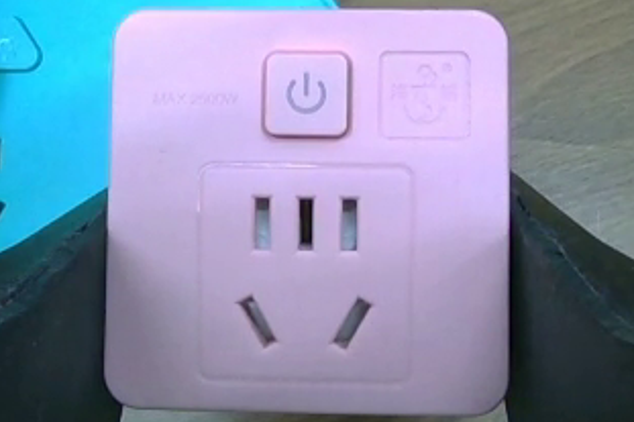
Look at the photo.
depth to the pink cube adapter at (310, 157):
0.119m
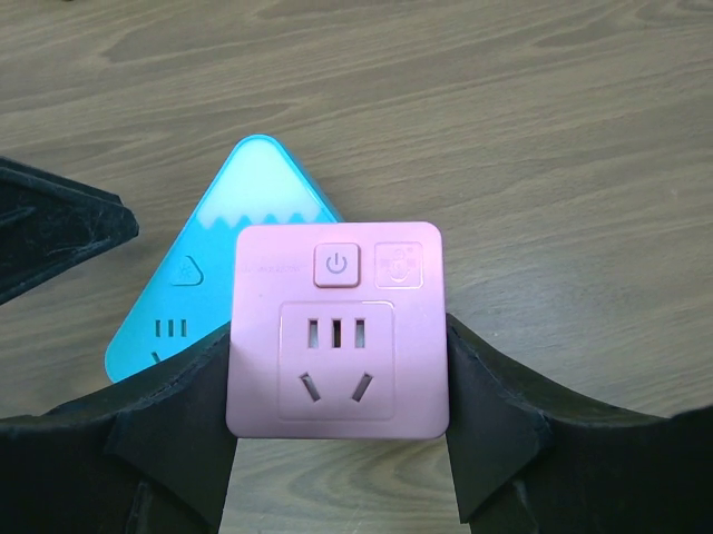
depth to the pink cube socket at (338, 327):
0.119m
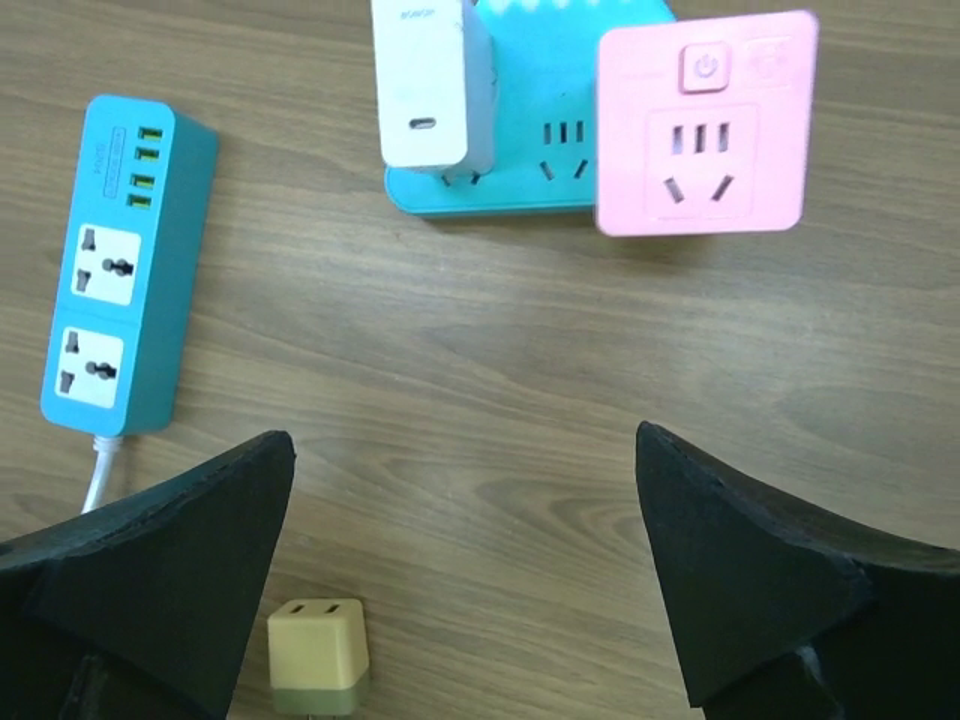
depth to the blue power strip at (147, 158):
0.273m
